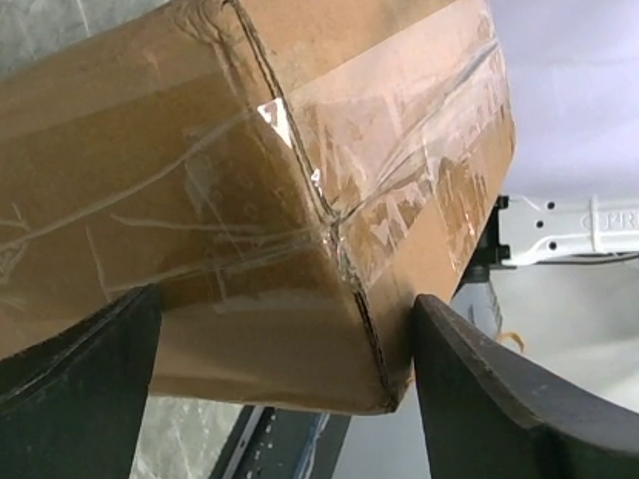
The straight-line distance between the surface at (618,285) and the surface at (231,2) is 111.7 cm.
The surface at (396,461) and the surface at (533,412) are 65.7 cm apart.
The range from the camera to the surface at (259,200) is 11.9 cm.
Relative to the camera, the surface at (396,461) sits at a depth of 69.0 cm.
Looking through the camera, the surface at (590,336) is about 115.8 cm away.
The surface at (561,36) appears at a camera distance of 72.6 cm.
